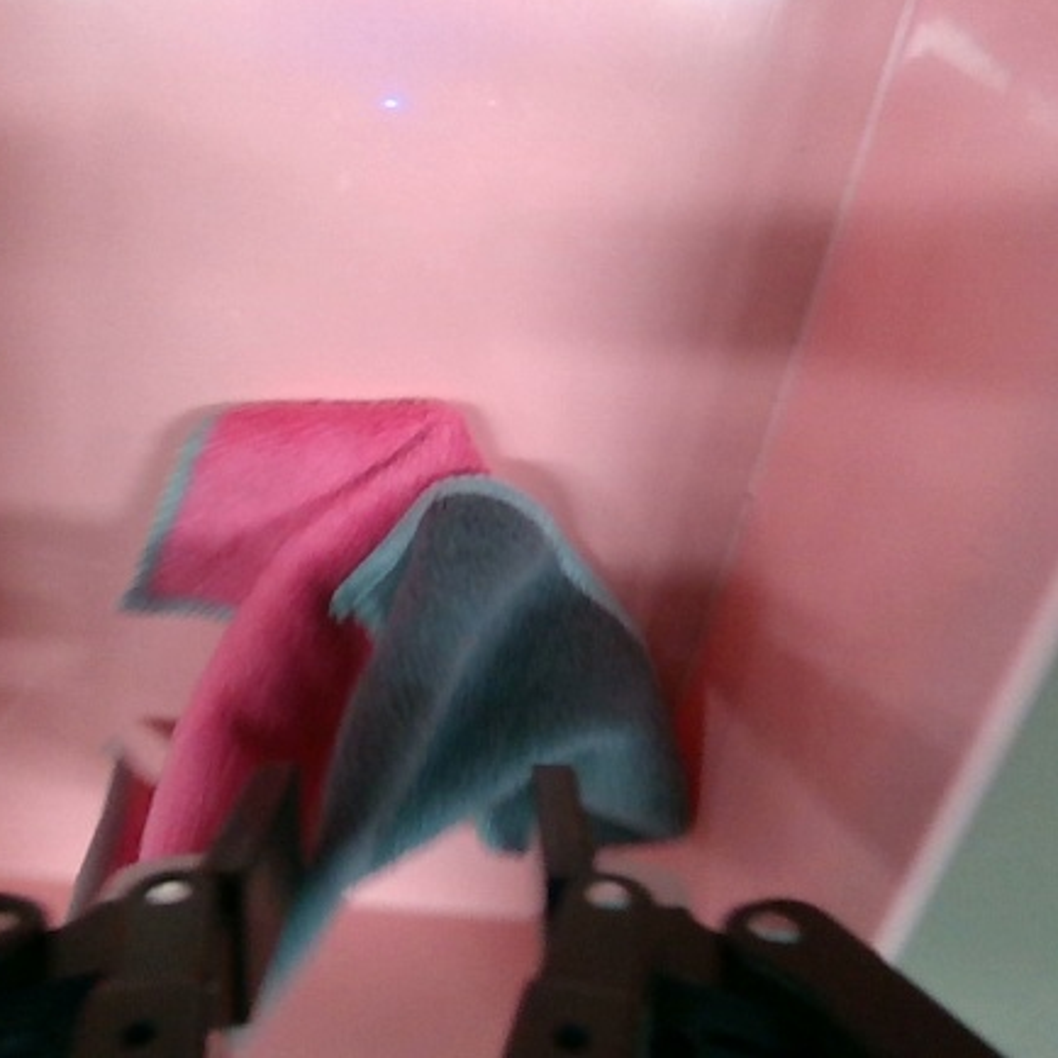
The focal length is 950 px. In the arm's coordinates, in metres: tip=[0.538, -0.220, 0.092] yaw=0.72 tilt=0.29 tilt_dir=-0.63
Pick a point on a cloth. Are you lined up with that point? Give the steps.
Cloth: at (405, 647)
Going straight down, the gripper lands at: (418, 796)
Offset right in the picture ≈ -0.001 m
Offset up in the picture ≈ 0.018 m
Picture right, in the arm's axes = (cos(yaw), sin(yaw)) = (cos(0.72), sin(0.72)) = (0.752, 0.659)
Picture up, in the arm's axes = (-sin(yaw), cos(yaw)) = (-0.659, 0.752)
Move = offset right × picture right + offset up × picture up = -0.001 × (0.752, 0.659) + 0.018 × (-0.659, 0.752) = (-0.013, 0.013) m
New position = tip + move = (0.538, -0.220) + (-0.013, 0.013) = (0.525, -0.207) m
Distance to move = √((-0.013)² + 0.013²) = 0.018 m
Lined up (within 0.02 m)? 0.018 < 0.02, so yes
